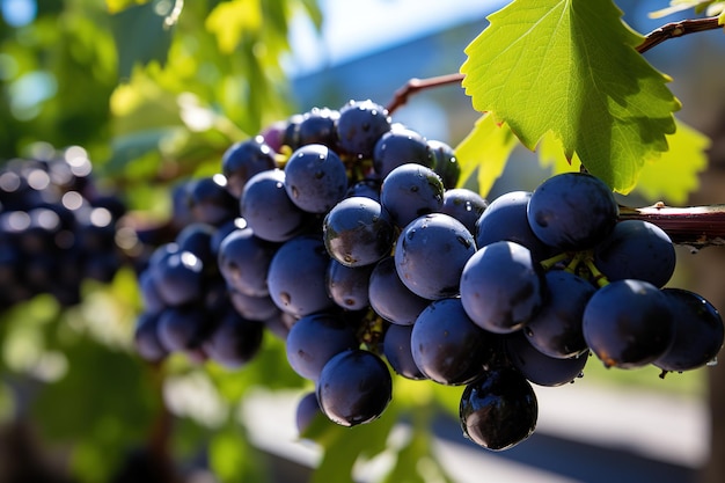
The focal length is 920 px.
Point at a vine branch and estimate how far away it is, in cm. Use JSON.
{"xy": [641, 49], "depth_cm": 20.1}
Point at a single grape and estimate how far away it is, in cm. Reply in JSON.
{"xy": [572, 211], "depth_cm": 17.4}
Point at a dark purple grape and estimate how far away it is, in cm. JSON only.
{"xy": [502, 286], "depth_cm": 16.6}
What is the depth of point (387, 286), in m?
0.190
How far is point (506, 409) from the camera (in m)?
0.178
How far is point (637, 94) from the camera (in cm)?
20.2
